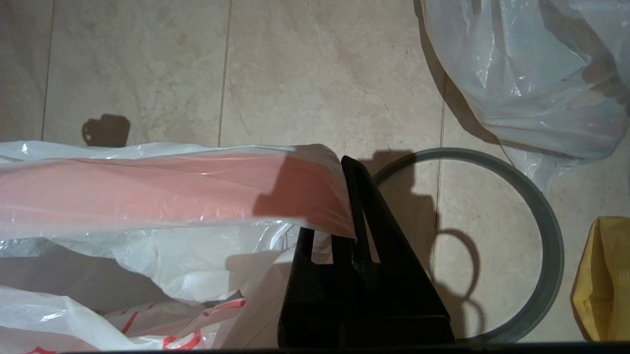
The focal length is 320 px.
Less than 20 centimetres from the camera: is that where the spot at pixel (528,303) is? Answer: no
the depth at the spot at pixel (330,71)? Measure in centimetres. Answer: 42.6 centimetres
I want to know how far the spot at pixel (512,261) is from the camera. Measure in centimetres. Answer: 38.2 centimetres
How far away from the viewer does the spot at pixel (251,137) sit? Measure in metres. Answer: 0.446 metres
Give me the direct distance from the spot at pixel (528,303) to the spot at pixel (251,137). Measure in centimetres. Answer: 40.9 centimetres
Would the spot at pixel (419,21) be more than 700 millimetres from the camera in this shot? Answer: no
